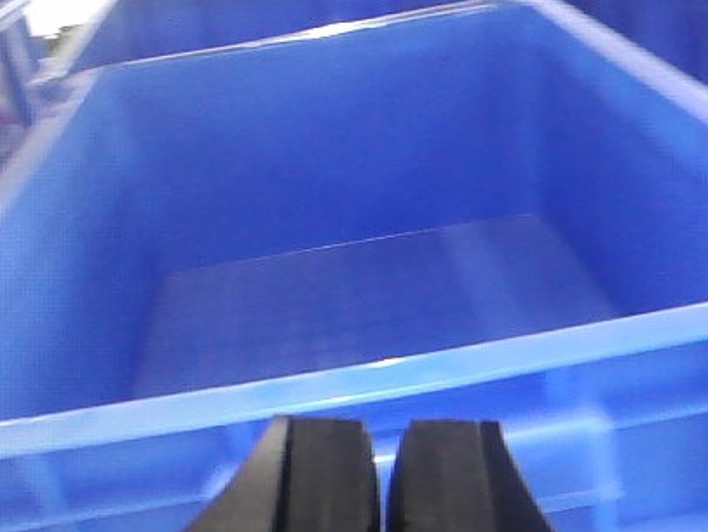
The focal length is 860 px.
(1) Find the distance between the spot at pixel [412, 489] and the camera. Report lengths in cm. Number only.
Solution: 9.7
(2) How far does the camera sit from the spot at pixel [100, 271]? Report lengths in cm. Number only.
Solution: 50.0
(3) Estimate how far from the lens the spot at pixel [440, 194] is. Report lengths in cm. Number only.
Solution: 63.1
